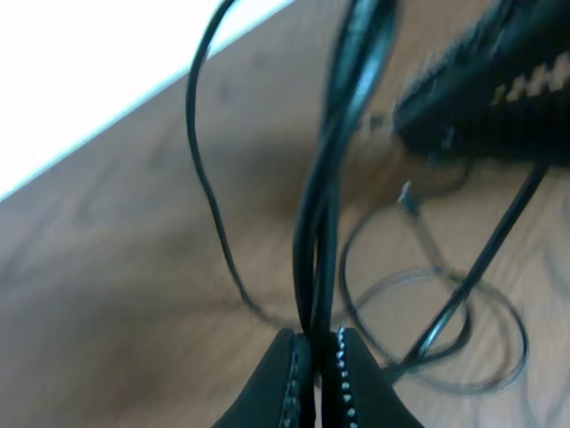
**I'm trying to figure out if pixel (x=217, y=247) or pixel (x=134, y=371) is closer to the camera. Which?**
pixel (x=134, y=371)

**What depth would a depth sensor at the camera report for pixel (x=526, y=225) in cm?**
40.6

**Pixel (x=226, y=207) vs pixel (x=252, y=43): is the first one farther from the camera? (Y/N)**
N

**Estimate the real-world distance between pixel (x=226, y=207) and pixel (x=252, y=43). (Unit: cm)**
32.2

